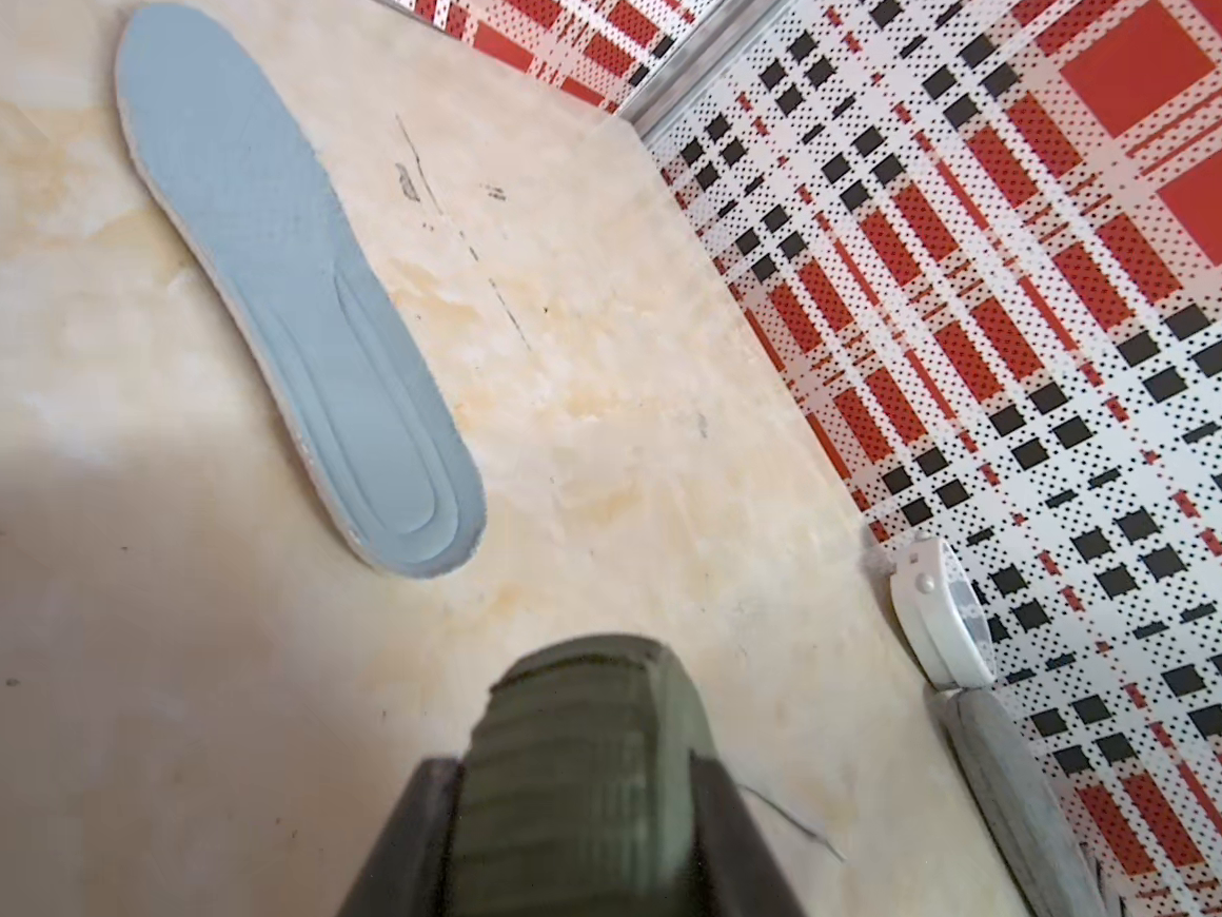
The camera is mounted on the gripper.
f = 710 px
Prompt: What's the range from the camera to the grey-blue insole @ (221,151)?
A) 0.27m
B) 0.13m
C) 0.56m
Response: A

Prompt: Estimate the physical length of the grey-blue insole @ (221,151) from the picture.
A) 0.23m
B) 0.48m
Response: A

